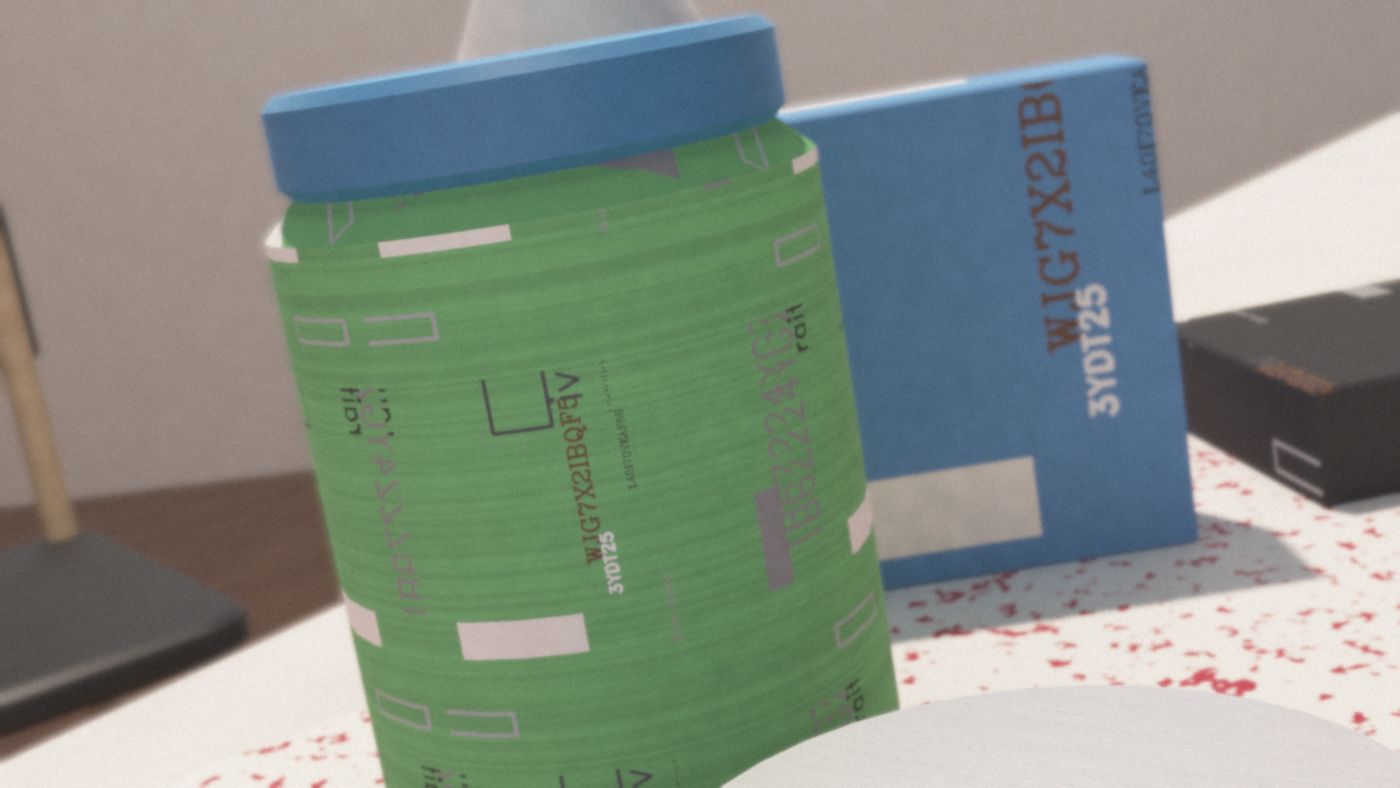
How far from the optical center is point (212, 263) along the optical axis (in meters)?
3.687

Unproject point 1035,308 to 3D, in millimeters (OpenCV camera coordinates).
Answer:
(63, -16, 332)

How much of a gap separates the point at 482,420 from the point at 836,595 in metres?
0.058

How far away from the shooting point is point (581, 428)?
227mm

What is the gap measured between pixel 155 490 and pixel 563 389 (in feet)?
12.409

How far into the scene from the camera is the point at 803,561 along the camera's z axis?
0.799 ft

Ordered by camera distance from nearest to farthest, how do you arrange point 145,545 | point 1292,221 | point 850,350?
1. point 850,350
2. point 1292,221
3. point 145,545

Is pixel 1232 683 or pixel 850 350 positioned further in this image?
pixel 850 350

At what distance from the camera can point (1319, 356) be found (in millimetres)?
369

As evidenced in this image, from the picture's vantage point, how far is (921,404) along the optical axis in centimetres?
33.6

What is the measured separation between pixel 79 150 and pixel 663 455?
3.715 meters

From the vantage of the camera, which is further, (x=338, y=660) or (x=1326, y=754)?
(x=338, y=660)

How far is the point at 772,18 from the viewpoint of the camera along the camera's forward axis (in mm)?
3383

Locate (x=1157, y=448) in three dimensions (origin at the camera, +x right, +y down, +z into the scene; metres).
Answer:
(0.088, 0.010, 0.338)

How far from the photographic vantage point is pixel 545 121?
0.729 ft

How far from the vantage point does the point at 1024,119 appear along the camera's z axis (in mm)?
324

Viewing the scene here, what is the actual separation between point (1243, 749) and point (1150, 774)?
10mm
